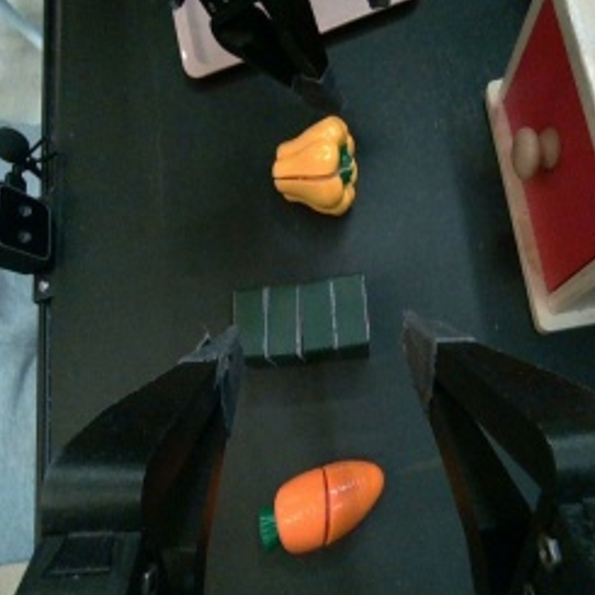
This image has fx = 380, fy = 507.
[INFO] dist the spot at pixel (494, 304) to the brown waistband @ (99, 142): Brown waistband not visible
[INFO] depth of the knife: Can't see any knife
[INFO] the carrot or the spot at pixel (326, 363) farther away: The spot at pixel (326, 363)
